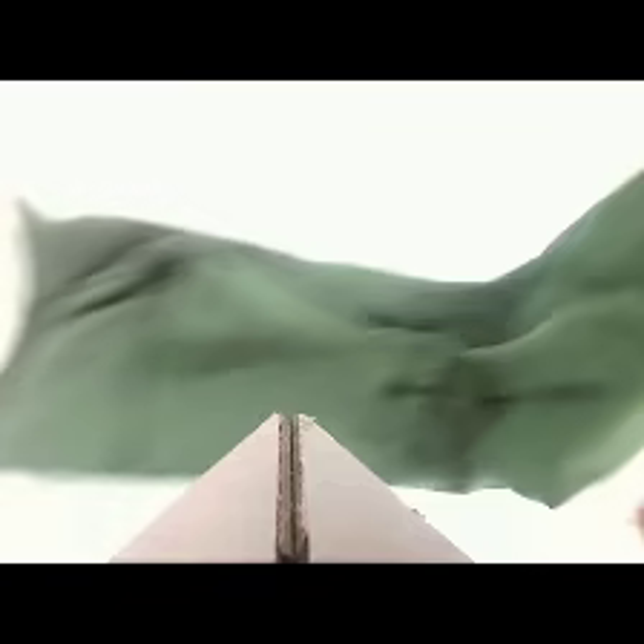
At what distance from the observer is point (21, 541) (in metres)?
0.382

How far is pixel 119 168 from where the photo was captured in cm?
40.0

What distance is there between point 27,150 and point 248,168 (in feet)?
0.454

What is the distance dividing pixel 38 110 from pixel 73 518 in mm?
230

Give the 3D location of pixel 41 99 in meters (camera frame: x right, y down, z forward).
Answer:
(-0.142, -0.129, 0.380)

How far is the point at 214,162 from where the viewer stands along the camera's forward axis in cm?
43.6

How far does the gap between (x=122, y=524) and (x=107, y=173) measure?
0.206 meters

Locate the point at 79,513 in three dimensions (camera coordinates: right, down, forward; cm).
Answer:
(-12.7, 10.4, 39.7)

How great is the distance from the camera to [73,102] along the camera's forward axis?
1.271ft

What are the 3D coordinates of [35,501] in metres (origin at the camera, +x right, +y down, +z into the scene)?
(-0.147, 0.094, 0.384)

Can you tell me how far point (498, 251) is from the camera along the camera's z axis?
22.78 inches

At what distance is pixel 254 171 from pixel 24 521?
255 mm

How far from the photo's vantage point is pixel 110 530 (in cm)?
40.7

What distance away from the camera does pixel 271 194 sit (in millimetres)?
464

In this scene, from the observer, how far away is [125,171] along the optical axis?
40.1cm

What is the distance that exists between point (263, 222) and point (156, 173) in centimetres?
8.0

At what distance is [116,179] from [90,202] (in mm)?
21

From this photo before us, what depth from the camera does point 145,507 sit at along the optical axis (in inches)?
16.29
